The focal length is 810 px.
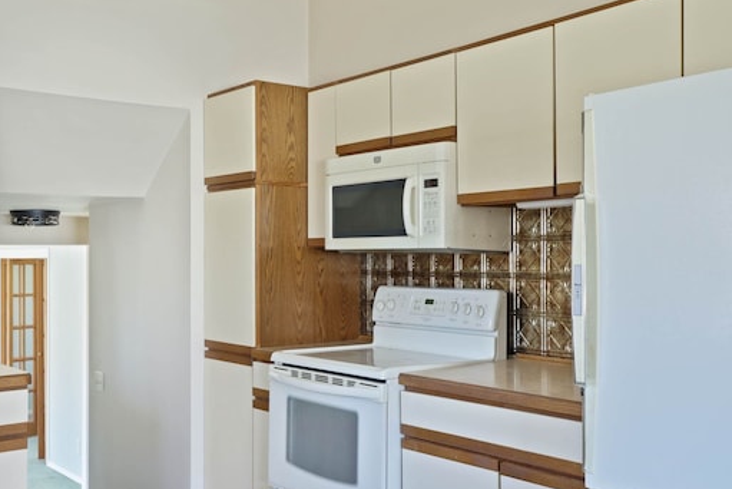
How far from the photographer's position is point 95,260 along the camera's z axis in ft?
15.9

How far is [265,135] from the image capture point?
357 centimetres

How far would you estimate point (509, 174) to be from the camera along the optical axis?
2828 mm

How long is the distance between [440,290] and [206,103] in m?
1.47

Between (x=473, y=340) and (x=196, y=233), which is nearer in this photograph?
(x=473, y=340)

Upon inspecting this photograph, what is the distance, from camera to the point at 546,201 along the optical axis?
2.78 meters

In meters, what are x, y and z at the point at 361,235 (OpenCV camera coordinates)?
(-0.02, -0.04, 3.31)

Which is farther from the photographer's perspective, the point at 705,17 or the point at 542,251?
the point at 542,251

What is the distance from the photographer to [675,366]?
66.2 inches

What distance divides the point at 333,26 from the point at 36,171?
164 centimetres

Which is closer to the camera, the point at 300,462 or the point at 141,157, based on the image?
the point at 300,462

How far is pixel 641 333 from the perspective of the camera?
1742 millimetres

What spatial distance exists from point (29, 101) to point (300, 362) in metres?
1.67

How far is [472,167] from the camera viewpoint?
2962 mm

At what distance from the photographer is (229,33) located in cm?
396

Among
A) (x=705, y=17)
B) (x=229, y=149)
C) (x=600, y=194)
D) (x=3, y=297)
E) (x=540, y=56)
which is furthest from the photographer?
(x=3, y=297)

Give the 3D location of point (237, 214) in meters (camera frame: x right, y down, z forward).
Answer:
(-0.58, -0.13, 3.60)

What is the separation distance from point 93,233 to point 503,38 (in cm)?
300

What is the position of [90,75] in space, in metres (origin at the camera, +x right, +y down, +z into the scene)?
(-1.22, -0.75, 3.56)

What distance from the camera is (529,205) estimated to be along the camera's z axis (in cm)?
293

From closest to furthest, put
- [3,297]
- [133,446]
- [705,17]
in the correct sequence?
[705,17] < [133,446] < [3,297]

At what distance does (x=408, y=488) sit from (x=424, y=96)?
4.82 feet

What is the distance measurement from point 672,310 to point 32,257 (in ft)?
22.1
